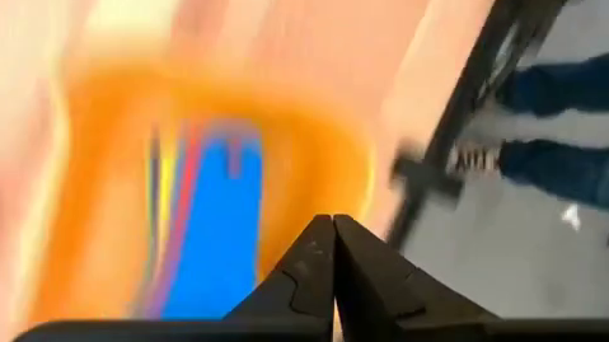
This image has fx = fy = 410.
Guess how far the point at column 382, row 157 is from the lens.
Along the camera's viewing axis, the point at column 382, row 157 is 28.0 cm out.

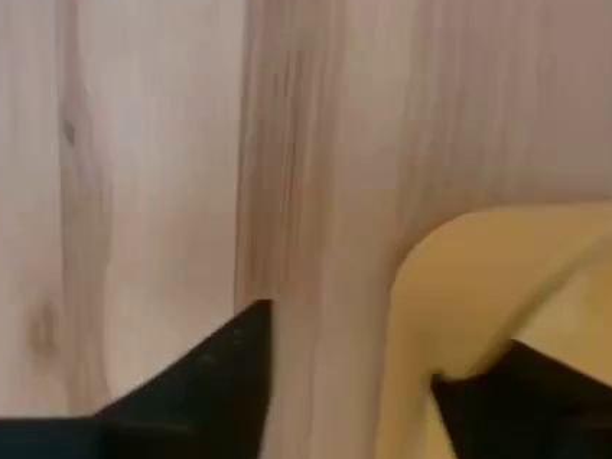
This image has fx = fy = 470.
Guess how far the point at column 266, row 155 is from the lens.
Along the camera's viewing axis, the point at column 266, row 155 is 13.2 cm out.

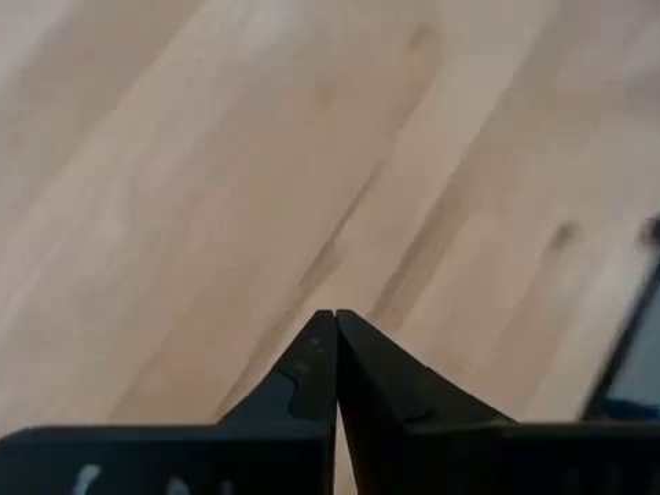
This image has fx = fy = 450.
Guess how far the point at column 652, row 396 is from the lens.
Along the camera's viewing axis, the point at column 652, row 396 is 37.5 cm out.

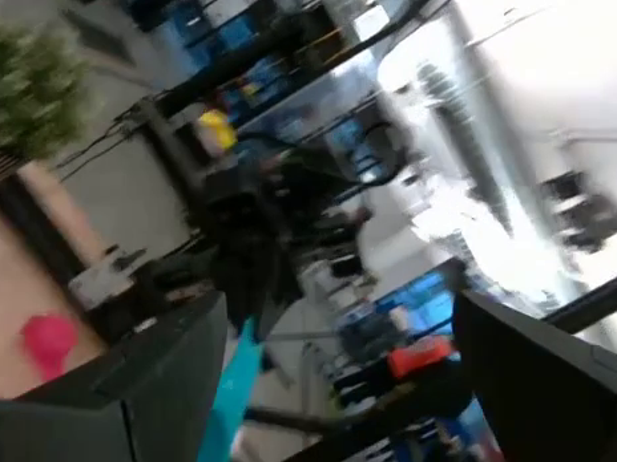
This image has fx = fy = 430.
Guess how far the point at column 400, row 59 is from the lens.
Along the camera's viewing axis, the point at column 400, row 59 is 440.5 cm out.

